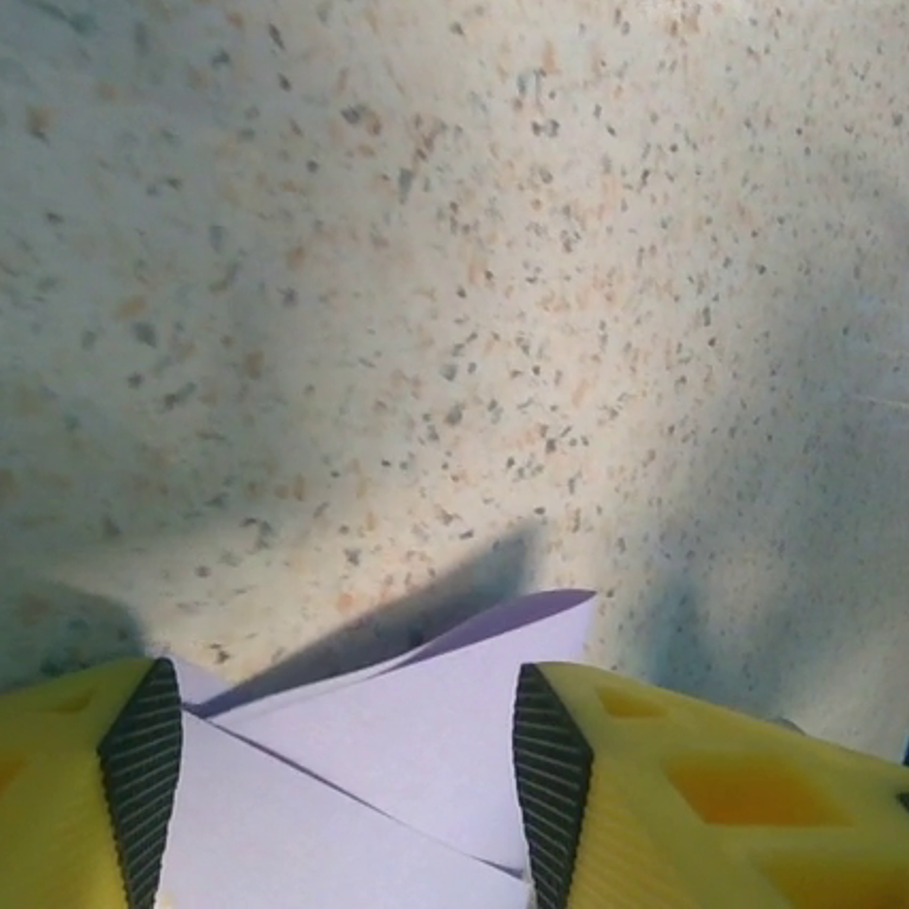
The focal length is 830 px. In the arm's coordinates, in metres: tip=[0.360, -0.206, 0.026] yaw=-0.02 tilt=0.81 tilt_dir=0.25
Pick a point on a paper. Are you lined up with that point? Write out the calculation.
Paper: at (355, 790)
Where the gripper would land, going straight down: (251, 642)
Offset right in the image: about 0.018 m
Offset up in the image: about -0.034 m
Image right, in the arm's axes = (cos(yaw), sin(yaw)) = (cos(-0.02), sin(-0.02)) = (1.000, -0.020)
Image up, in the arm's axes = (-sin(yaw), cos(yaw)) = (0.020, 1.000)
Move = offset right * image right + offset up * image up = 0.018 * (1.000, -0.020) + (-0.034) * (0.020, 1.000) = (0.017, -0.034) m
Target = tip + move = (0.360, -0.206) + (0.017, -0.034) = (0.377, -0.240) m
Distance to move = sqrt(0.017^2 + (-0.034)^2) = 0.038 m
Lined up (within 0.02 m)? 0.038 >= 0.02, so no
